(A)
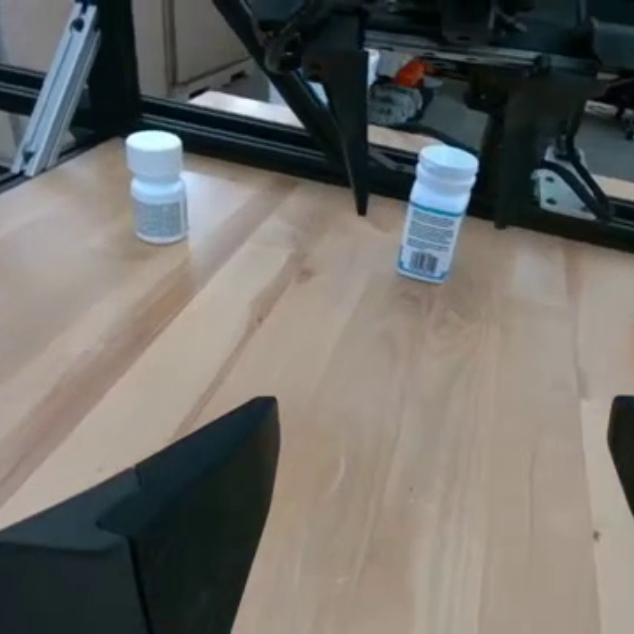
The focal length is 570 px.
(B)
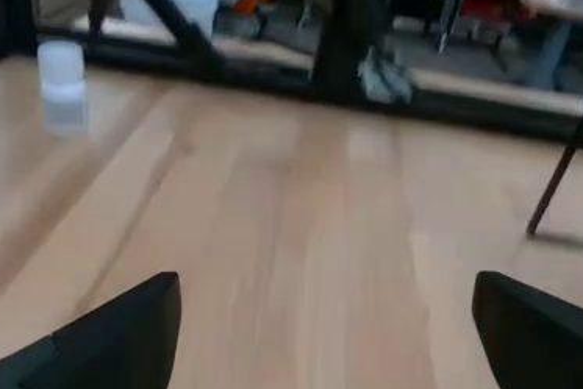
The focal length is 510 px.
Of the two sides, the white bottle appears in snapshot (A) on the right.
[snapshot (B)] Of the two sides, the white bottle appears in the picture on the left.
